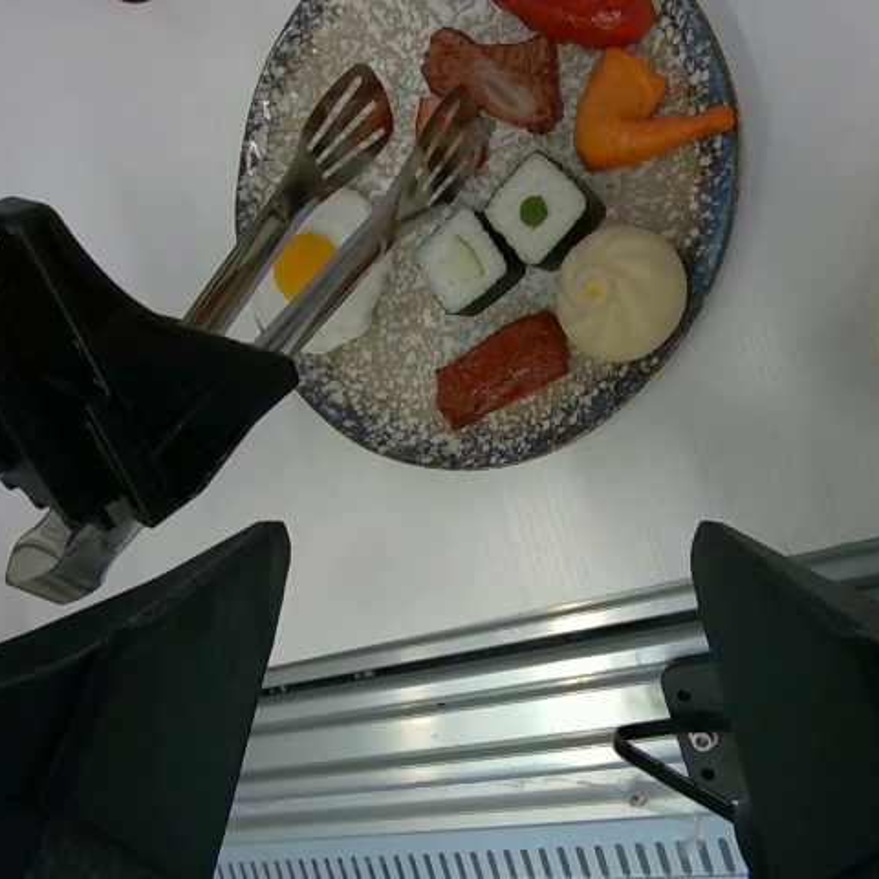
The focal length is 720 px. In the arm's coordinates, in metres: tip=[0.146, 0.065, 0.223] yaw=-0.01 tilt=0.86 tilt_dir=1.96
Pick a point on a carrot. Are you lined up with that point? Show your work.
Carrot: pixel (618, 132)
Going straight down, the gripper lands at: (678, 448)
Offset right in the picture ≈ -0.021 m
Offset up in the picture ≈ 0.141 m
Picture right, in the arm's axes = (cos(yaw), sin(yaw)) = (cos(-0.01), sin(-0.01)) = (1.000, -0.010)
Picture up, in the arm's axes = (-sin(yaw), cos(yaw)) = (0.010, 1.000)
Move = offset right × picture right + offset up × picture up = -0.021 × (1.000, -0.010) + 0.141 × (0.010, 1.000) = (-0.020, 0.141) m
Goal = tip + move = (0.146, 0.065) + (-0.020, 0.141) = (0.126, 0.206) m
Length of the move = √((-0.020)² + 0.141²) = 0.142 m
Lined up (within 0.02 m)? 0.142 ≥ 0.02, so no
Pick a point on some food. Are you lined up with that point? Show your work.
Food: pixel (522, 356)
Going straight down, the gripper lands at: (678, 448)
Offset right in the picture ≈ -0.069 m
Offset up in the picture ≈ 0.044 m
Picture right, in the arm's axes = (cos(yaw), sin(yaw)) = (cos(-0.01), sin(-0.01)) = (1.000, -0.010)
Picture up, in the arm's axes = (-sin(yaw), cos(yaw)) = (0.010, 1.000)
Move = offset right × picture right + offset up × picture up = -0.069 × (1.000, -0.010) + 0.044 × (0.010, 1.000) = (-0.069, 0.045) m
Goal = tip + move = (0.146, 0.065) + (-0.069, 0.045) = (0.077, 0.110) m
Length of the move = √((-0.069)² + 0.045²) = 0.082 m
Lined up (within 0.02 m)? 0.082 ≥ 0.02, so no
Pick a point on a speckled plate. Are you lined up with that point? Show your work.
Speckled plate: pixel (372, 385)
Going straight down, the gripper lands at: (678, 448)
Offset right in the picture ≈ -0.164 m
Offset up in the picture ≈ 0.030 m
Picture right, in the arm's axes = (cos(yaw), sin(yaw)) = (cos(-0.01), sin(-0.01)) = (1.000, -0.010)
Picture up, in the arm's axes = (-sin(yaw), cos(yaw)) = (0.010, 1.000)
Move = offset right × picture right + offset up × picture up = -0.164 × (1.000, -0.010) + 0.030 × (0.010, 1.000) = (-0.164, 0.032) m
Goal = tip + move = (0.146, 0.065) + (-0.164, 0.032) = (-0.018, 0.097) m
Length of the move = √((-0.164)² + 0.032²) = 0.167 m
Lined up (within 0.02 m)? 0.167 ≥ 0.02, so no
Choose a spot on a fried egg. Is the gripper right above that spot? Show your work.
Fried egg: pixel (339, 215)
Going straight down, the gripper lands at: (678, 448)
Offset right in the picture ≈ -0.177 m
Offset up in the picture ≈ 0.122 m
Picture right, in the arm's axes = (cos(yaw), sin(yaw)) = (cos(-0.01), sin(-0.01)) = (1.000, -0.010)
Picture up, in the arm's axes = (-sin(yaw), cos(yaw)) = (0.010, 1.000)
Move = offset right × picture right + offset up × picture up = -0.177 × (1.000, -0.010) + 0.122 × (0.010, 1.000) = (-0.176, 0.124) m
Goal = tip + move = (0.146, 0.065) + (-0.176, 0.124) = (-0.030, 0.189) m
Length of the move = √((-0.176)² + 0.124²) = 0.215 m
Lined up (within 0.02 m)? 0.215 ≥ 0.02, so no
